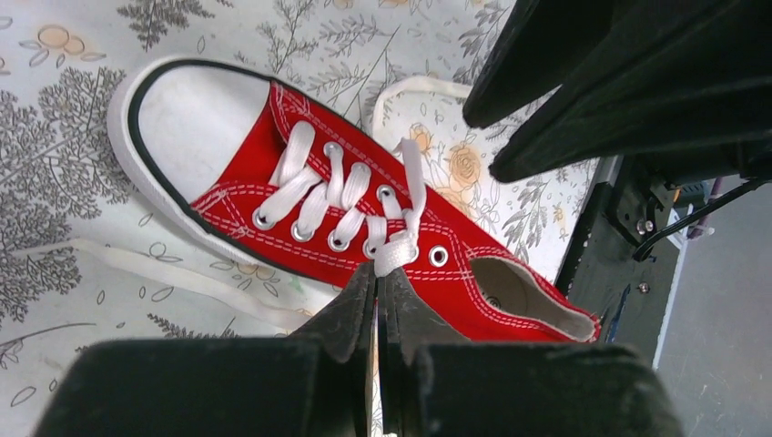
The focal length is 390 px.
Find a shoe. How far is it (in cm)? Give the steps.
Position in the image: (264, 173)
Opposite edges: (110, 104), (599, 326)
Apparent size = √((599 - 110)² + (326 - 104)²) = 537 px
Physical size ≈ 24.5 cm
Distance from the camera = focal length × physical size / apparent size = 390 × 24.5 / 537 = 17.8 cm
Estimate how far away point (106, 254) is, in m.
0.173
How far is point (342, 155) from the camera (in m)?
0.184
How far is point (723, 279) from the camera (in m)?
0.418
